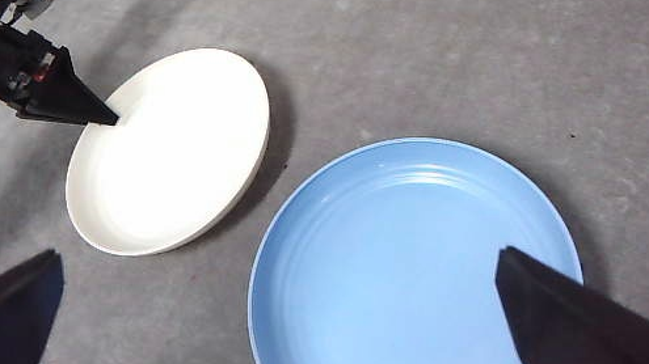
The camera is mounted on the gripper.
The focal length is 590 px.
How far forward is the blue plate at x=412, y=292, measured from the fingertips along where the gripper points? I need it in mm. 199 mm
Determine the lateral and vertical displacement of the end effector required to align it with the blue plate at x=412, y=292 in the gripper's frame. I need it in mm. 82 mm right, 157 mm down
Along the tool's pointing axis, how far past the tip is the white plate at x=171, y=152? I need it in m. 0.372 m
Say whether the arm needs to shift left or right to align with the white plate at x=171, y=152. Left
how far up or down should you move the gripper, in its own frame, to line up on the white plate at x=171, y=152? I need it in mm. 138 mm down
